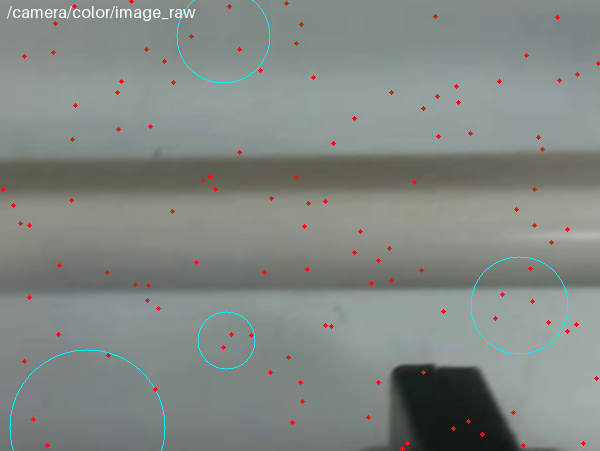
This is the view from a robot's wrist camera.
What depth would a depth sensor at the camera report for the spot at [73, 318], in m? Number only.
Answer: 0.268
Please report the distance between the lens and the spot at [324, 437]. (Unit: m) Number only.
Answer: 0.260
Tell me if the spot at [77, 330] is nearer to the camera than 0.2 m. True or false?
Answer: false
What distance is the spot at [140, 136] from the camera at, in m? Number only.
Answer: 0.281
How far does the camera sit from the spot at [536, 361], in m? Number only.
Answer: 0.269
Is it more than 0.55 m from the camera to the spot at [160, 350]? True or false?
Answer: false
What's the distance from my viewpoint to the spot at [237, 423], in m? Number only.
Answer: 0.261
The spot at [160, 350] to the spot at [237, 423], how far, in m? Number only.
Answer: 0.023
